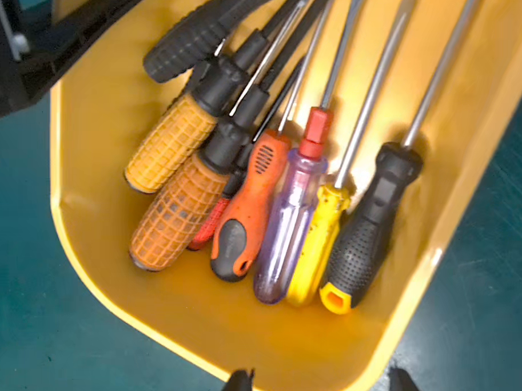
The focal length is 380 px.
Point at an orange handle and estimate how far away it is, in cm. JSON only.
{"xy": [240, 234], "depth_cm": 19.7}
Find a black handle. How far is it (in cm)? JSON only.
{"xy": [191, 40], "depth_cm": 17.8}
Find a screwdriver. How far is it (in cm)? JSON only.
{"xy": [358, 252], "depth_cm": 18.2}
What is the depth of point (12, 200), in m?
0.277
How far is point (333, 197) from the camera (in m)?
0.188
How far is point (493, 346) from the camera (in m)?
0.204
